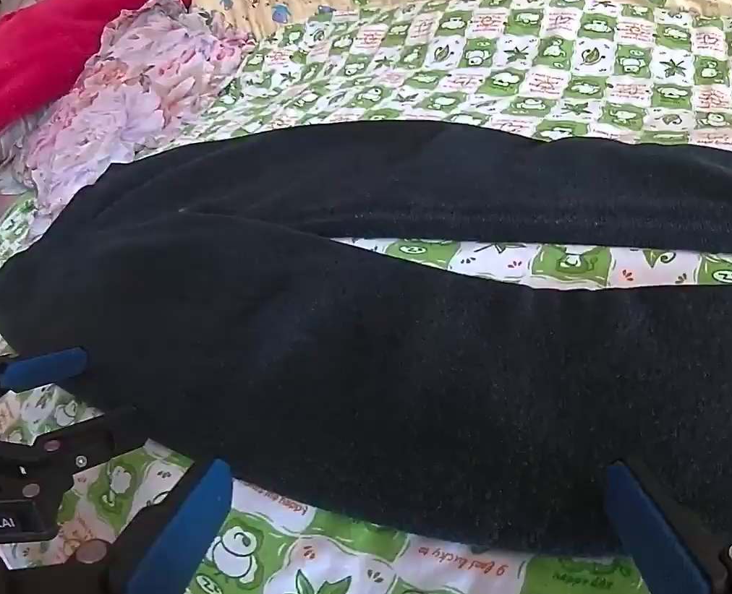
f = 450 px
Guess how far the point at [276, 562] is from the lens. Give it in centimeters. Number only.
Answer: 13.9
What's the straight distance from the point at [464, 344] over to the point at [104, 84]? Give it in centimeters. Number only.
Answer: 68.6
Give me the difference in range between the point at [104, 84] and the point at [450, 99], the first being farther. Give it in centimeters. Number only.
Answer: 17.0
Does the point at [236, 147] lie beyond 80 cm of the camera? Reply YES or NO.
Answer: NO
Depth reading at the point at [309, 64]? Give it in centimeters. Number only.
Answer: 55.3
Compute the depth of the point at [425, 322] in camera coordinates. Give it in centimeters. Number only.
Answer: 19.1
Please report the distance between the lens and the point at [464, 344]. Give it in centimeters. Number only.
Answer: 17.6
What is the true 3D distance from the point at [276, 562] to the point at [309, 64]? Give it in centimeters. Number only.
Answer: 58.9
